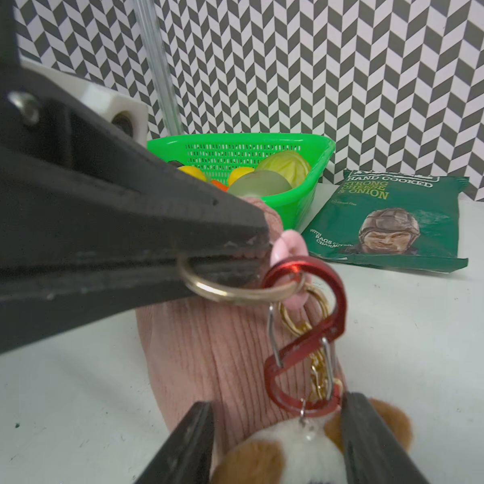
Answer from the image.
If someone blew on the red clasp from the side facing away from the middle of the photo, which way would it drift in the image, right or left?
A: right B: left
B: left
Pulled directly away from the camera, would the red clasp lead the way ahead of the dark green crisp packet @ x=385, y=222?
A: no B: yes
A: no
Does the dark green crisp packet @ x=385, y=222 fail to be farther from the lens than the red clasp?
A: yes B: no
B: no
